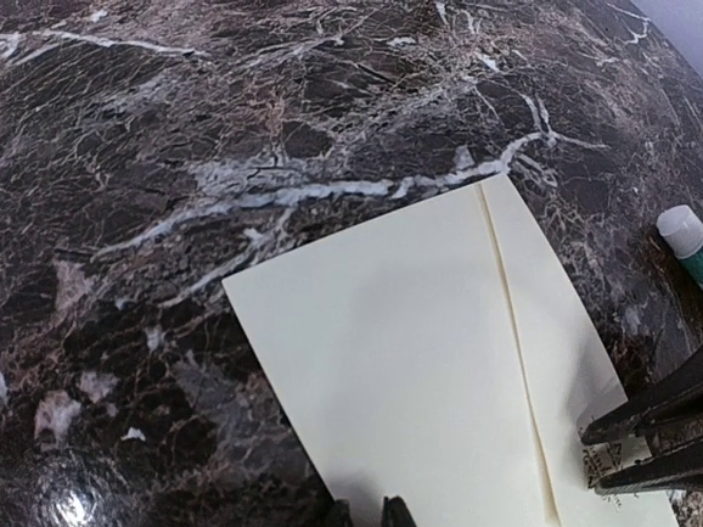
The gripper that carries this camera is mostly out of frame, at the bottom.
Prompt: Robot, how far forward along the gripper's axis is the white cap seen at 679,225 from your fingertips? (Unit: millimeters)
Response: 98

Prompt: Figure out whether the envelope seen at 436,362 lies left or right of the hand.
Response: right

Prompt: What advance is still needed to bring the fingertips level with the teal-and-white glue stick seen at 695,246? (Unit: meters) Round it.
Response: 0.09

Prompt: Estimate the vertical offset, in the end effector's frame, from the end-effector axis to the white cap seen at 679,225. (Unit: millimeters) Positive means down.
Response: -52

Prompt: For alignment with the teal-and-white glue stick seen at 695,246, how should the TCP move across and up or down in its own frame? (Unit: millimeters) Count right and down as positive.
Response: [160, -44]

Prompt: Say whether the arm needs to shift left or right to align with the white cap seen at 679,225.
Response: right

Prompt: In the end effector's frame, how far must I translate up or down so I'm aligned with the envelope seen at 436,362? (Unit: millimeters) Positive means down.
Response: -22

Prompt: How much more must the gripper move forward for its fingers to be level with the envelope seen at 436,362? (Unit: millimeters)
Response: 36

